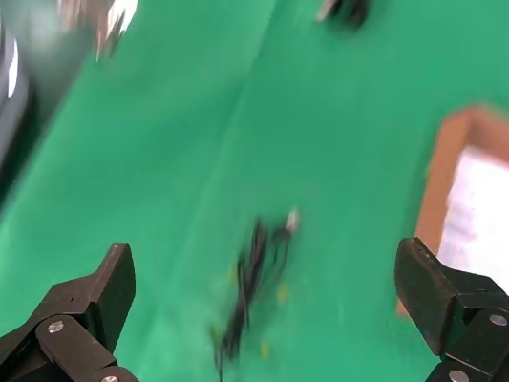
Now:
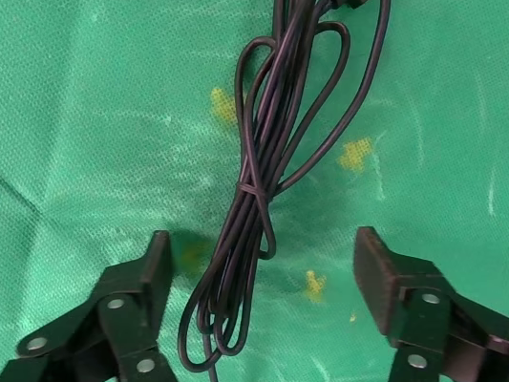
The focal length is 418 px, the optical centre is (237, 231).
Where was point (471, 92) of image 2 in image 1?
[333, 230]
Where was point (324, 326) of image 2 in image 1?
[266, 328]
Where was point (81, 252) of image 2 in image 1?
[163, 278]
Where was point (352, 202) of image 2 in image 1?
[282, 271]
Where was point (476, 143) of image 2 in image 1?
[336, 252]
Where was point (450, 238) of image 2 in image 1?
[325, 293]
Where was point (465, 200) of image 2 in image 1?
[332, 276]
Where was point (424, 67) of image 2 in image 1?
[314, 219]
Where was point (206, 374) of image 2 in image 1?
[209, 346]
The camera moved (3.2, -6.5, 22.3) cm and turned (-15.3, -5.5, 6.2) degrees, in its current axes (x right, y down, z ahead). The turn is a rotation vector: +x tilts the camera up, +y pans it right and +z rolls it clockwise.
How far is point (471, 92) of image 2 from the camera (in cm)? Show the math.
In image 1: (333, 230)
Lens distortion: small
Without the rotation = (333, 230) rotated by (15.3, 5.5, -6.2) degrees = (374, 100)
Shift in x = 374 − 471 = -97 px
Pixels from centre = 374 − 237 = 137 px
Depth = (focal length × move right − pixels from centre × move ahead) ÷ shift = (418 × 3.2 − 137 × 22.3) ÷ (-97) = (1337.6 − 3055.1) ÷ (-97) = -1717.5 ÷ (-97) = 17.7 cm
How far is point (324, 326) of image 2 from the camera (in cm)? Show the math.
In image 1: (266, 328)
Lens distortion: small
Without the rotation = (266, 328) rotated by (15.3, 5.5, -6.2) degrees = (310, 209)
Shift in y = 209 − 326 = -117 px
Pixels from centre = 209 − 231 = -22 px
Depth = (focal length × move down − pixels from centre × move ahead) ÷ shift = (418 × (-6.5) − (-22) × 22.3) ÷ (-117) = (-2717 − (-490.6)) ÷ (-117) = -2226.4 ÷ (-117) = 19.0 cm
